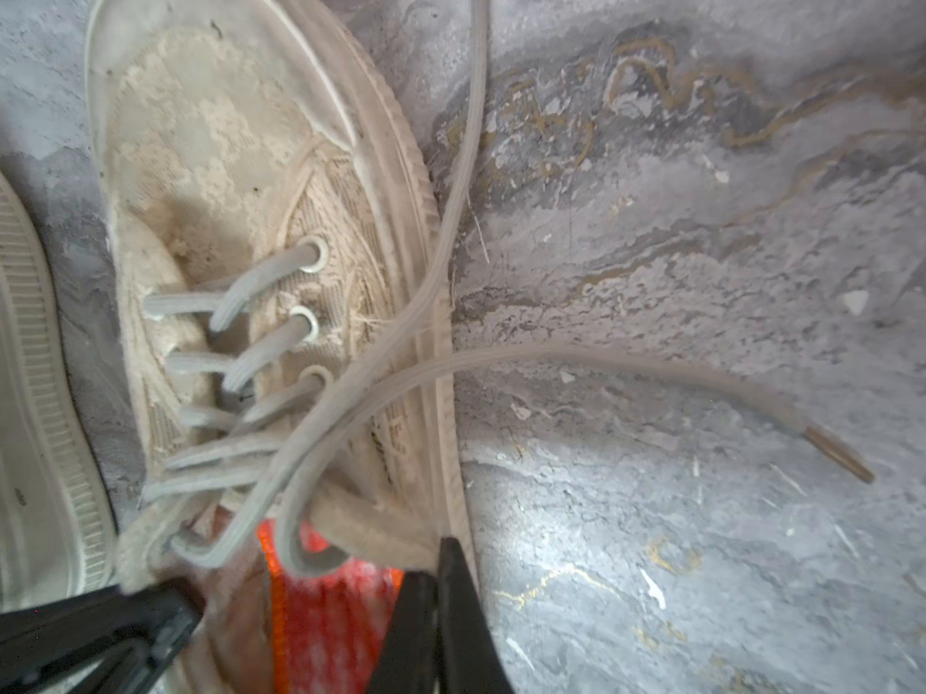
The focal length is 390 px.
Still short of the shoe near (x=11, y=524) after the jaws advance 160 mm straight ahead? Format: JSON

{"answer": false}

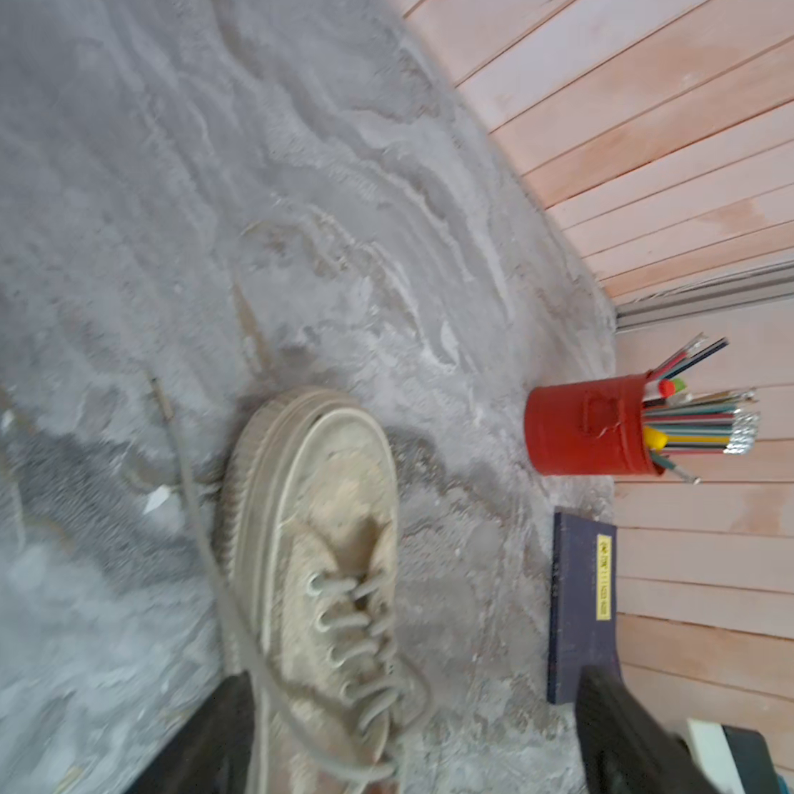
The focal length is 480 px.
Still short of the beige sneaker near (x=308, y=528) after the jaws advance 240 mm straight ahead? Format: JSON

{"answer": false}

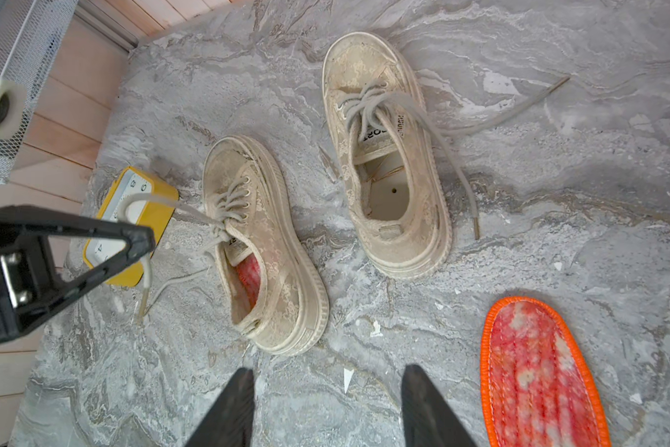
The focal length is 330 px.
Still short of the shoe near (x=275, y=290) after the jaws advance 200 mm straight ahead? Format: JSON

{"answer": false}

